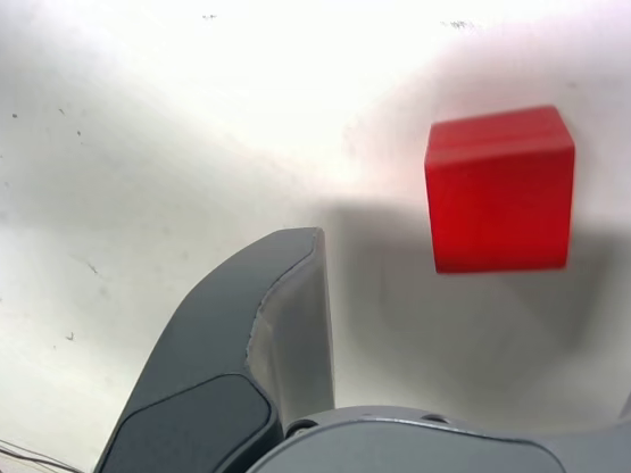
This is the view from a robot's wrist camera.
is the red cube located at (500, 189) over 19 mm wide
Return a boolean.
True
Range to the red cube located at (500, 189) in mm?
129
